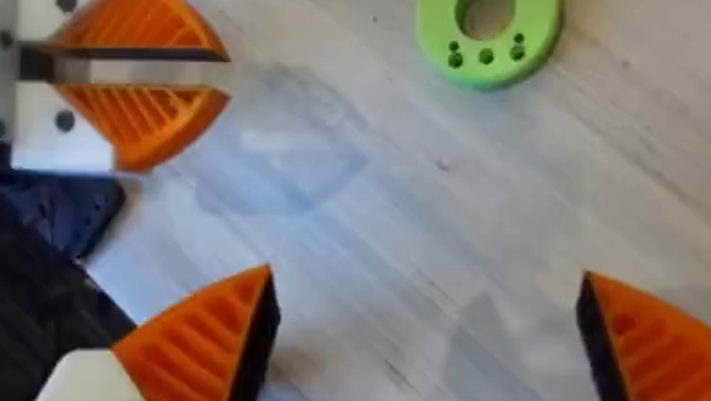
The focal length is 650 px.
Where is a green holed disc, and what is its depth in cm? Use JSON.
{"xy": [479, 62], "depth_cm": 39.9}
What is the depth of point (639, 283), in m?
0.392
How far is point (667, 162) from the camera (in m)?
0.387
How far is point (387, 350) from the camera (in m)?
0.436
